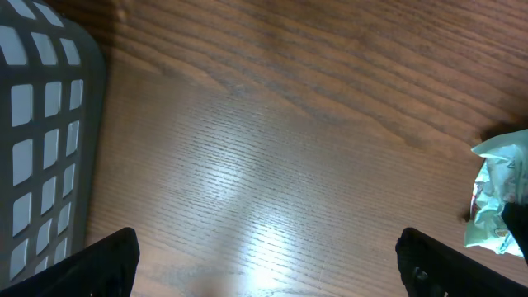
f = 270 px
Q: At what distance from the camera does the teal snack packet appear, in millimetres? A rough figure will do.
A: 223 mm.
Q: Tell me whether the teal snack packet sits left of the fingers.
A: No.
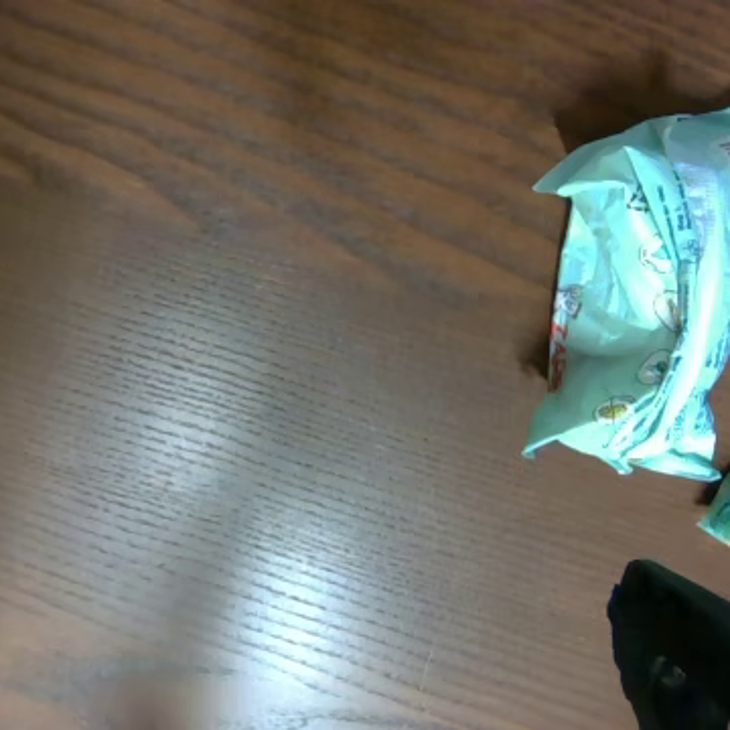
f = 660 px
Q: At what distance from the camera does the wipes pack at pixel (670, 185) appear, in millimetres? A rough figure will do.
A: 182 mm.
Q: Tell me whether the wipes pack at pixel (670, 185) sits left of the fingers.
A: No.
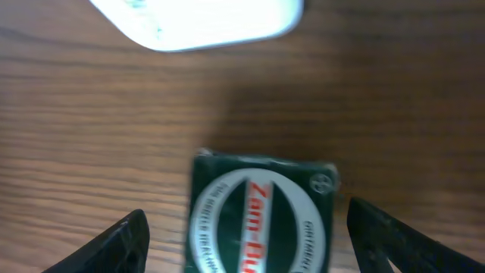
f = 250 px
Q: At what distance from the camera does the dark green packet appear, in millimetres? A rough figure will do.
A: 86 mm.
